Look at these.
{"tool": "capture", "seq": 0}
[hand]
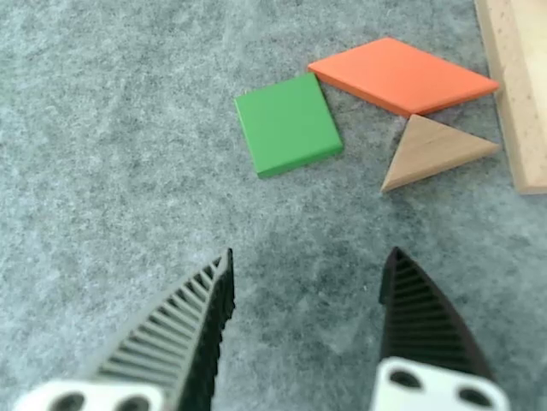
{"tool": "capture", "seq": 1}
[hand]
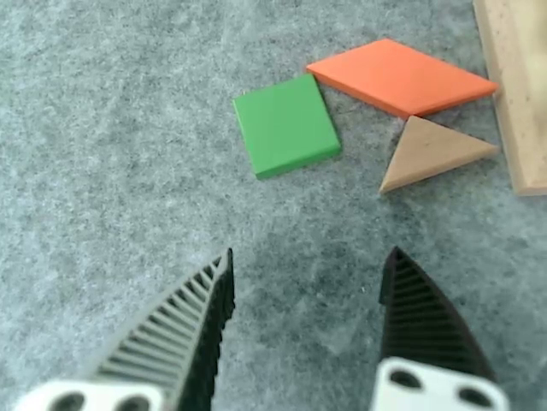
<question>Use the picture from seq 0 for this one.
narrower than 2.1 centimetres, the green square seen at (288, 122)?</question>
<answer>no</answer>
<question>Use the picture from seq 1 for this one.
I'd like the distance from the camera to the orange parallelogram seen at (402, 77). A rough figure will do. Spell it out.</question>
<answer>fifteen centimetres</answer>
